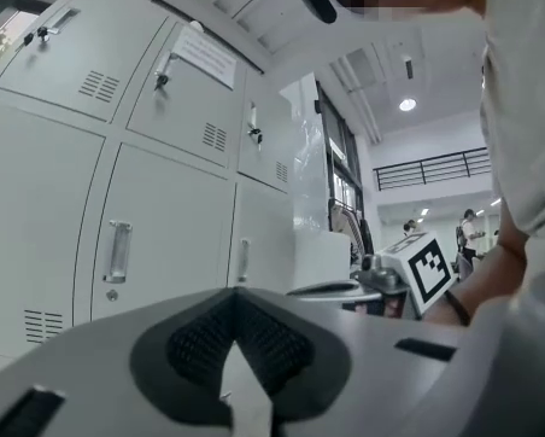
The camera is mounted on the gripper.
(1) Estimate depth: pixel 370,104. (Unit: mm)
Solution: Around 4351 mm
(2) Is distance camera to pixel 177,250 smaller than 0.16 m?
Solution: No
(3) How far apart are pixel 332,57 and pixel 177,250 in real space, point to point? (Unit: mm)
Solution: Around 1714 mm
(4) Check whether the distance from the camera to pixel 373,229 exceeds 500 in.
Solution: No
